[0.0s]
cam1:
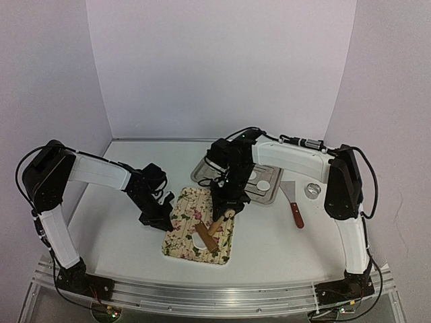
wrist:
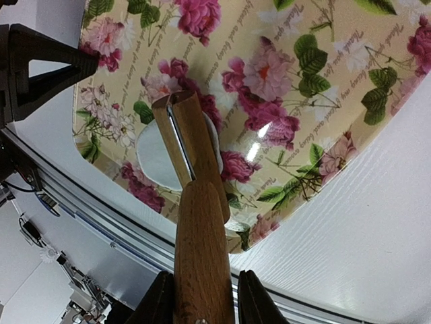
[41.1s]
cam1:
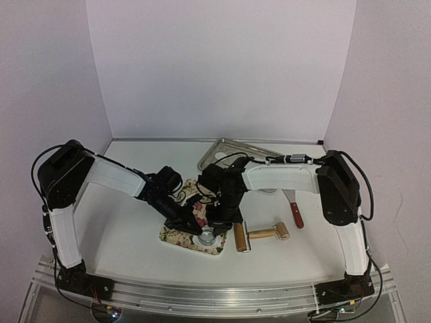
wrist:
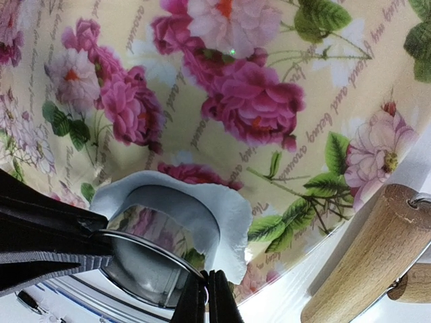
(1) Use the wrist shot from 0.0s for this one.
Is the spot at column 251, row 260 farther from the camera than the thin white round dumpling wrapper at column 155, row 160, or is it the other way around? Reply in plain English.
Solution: Of the two, the spot at column 251, row 260 and the thin white round dumpling wrapper at column 155, row 160, the farther is the spot at column 251, row 260.
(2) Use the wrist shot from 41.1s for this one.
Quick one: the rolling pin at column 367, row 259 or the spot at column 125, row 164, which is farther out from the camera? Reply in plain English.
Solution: Measured from the camera, the farther of the spot at column 125, row 164 and the rolling pin at column 367, row 259 is the spot at column 125, row 164.
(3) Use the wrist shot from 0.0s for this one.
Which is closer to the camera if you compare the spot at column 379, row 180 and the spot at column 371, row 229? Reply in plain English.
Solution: Between the spot at column 379, row 180 and the spot at column 371, row 229, the one closer to the camera is the spot at column 379, row 180.
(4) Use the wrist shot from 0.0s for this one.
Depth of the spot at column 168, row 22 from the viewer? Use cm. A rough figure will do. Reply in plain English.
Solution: The spot at column 168, row 22 sits 13cm from the camera.
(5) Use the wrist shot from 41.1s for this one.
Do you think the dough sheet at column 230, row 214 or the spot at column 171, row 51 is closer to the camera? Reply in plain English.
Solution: Of the dough sheet at column 230, row 214 and the spot at column 171, row 51, the lower depth value goes to the spot at column 171, row 51.
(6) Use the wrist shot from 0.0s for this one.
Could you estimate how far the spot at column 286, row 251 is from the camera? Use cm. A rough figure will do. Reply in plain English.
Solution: From where the picture was taken, the spot at column 286, row 251 is about 21cm away.
